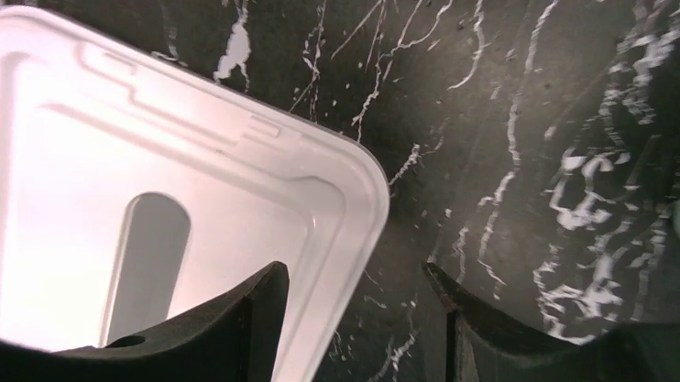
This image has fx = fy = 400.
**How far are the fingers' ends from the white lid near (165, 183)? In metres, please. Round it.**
~0.12 m

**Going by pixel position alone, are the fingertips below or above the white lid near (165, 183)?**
below

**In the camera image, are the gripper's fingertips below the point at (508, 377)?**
no

